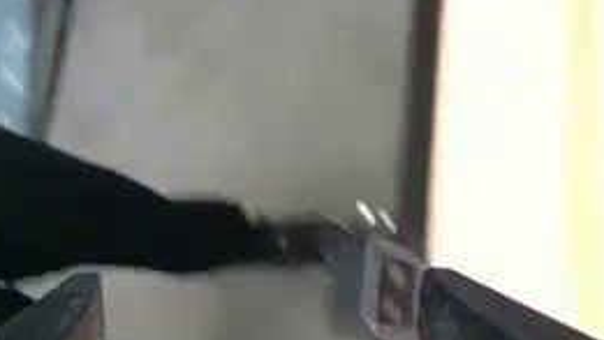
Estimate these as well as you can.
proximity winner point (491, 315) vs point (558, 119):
point (491, 315)
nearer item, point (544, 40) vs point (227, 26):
point (544, 40)
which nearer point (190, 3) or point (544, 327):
point (544, 327)
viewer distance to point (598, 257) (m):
0.356
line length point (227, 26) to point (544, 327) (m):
1.573
